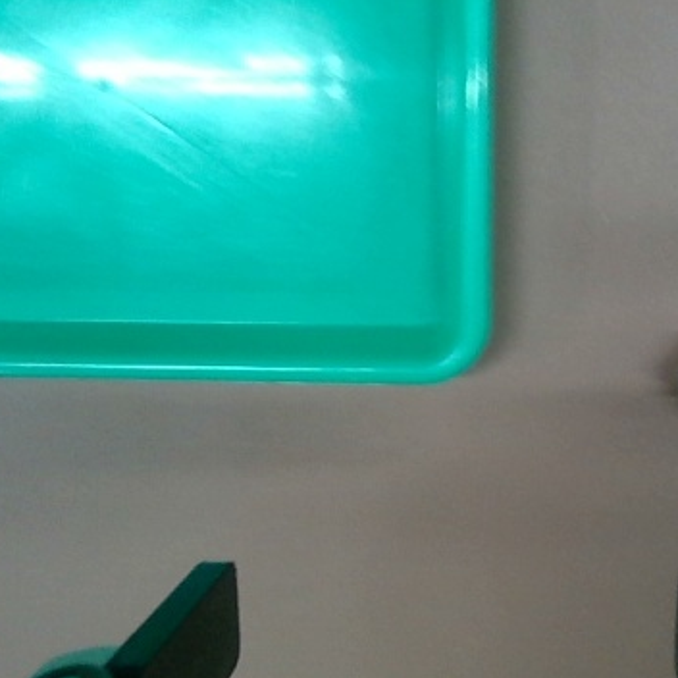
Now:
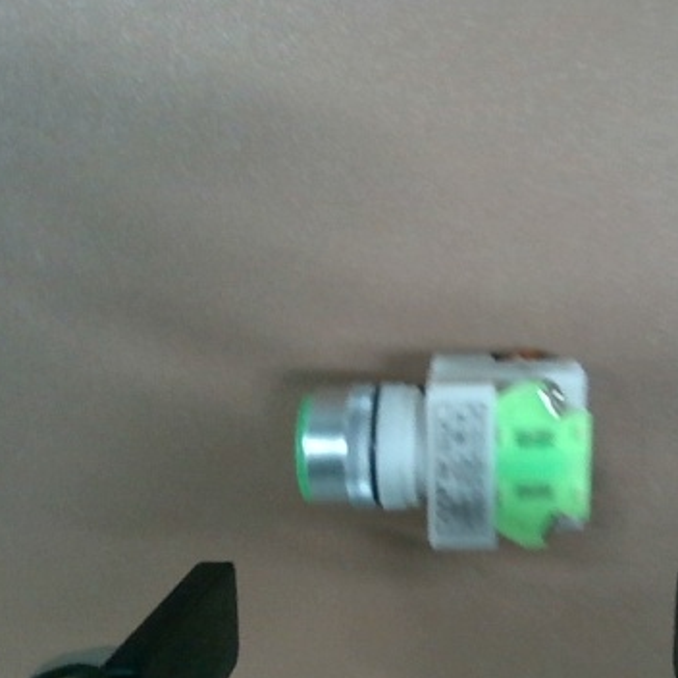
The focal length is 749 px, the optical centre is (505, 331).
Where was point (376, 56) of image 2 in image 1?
out of view
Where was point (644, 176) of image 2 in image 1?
out of view
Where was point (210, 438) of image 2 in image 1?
out of view
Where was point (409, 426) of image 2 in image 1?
out of view
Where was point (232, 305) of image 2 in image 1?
out of view
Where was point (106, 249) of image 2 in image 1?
out of view
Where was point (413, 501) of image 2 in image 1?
out of view
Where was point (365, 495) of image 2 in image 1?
out of view
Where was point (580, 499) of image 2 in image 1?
out of view
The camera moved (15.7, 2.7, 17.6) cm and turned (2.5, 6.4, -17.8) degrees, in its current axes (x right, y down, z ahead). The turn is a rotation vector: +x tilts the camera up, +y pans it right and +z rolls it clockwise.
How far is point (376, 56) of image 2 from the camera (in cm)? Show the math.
In image 1: out of view, so can't triangulate
Depth ≈ 16.5 cm
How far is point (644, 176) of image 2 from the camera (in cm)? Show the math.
In image 1: out of view, so can't triangulate
Depth ≈ 17.3 cm
